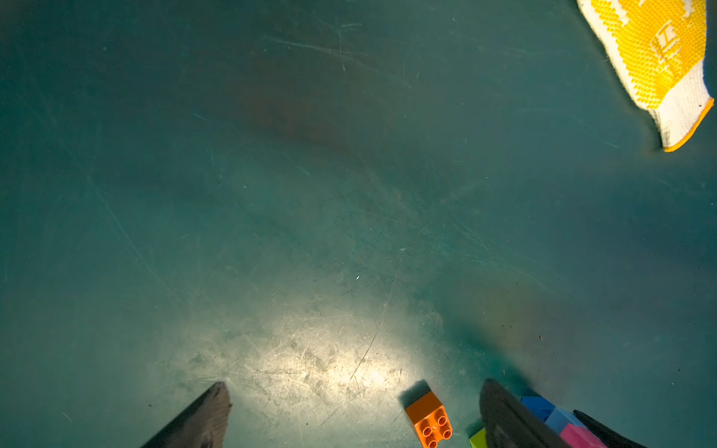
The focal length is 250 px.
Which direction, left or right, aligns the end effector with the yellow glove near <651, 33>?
right

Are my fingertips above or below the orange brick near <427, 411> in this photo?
above

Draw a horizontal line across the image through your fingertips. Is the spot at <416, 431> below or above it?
below

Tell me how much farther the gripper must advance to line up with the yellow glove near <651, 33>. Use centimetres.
23.2 cm

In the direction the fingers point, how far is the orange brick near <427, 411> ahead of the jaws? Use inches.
2.9 in

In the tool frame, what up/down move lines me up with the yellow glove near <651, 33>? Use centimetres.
up by 14.2 cm

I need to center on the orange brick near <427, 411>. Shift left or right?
right

